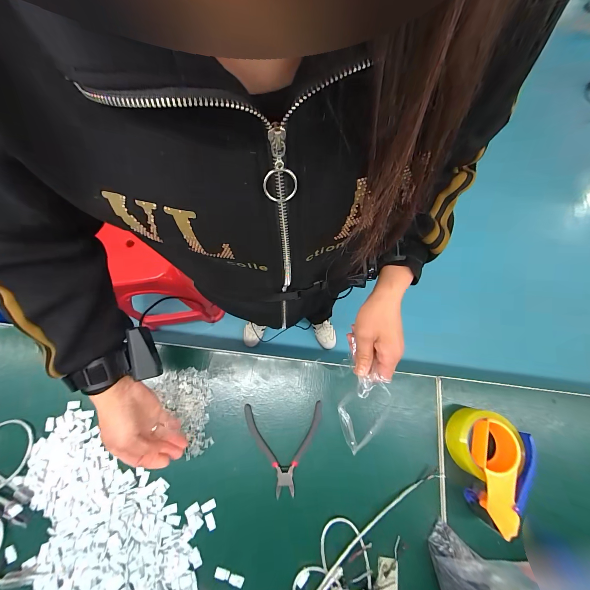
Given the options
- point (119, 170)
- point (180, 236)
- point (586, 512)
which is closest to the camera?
point (119, 170)

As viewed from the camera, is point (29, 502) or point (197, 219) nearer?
point (197, 219)

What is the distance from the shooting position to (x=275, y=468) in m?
0.418

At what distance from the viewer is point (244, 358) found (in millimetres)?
476

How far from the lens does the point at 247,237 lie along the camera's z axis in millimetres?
193

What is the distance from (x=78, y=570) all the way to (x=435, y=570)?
52.4 cm

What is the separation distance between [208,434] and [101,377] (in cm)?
20.4

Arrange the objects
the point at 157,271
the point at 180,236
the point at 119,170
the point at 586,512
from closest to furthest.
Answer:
the point at 119,170 < the point at 180,236 < the point at 586,512 < the point at 157,271

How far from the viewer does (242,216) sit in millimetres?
178

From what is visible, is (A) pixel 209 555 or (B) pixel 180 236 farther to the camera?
(A) pixel 209 555

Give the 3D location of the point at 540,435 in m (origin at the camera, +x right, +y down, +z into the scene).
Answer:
(0.420, 0.240, 0.440)

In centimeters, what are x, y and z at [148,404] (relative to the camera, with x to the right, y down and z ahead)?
(-20.7, 15.4, 36.1)

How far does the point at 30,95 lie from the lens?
0.138 meters

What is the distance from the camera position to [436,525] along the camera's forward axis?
406mm

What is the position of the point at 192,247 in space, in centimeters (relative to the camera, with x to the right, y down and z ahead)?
(-8.3, -3.9, 20.9)

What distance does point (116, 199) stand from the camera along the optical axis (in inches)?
7.31

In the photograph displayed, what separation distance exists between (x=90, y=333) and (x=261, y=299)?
21.2cm

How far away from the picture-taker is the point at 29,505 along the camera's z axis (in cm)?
38.8

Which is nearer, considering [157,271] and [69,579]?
[69,579]

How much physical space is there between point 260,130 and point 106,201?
128 mm

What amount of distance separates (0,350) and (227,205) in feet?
1.947

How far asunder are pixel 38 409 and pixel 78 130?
0.507 meters

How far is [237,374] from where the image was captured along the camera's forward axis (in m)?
0.465
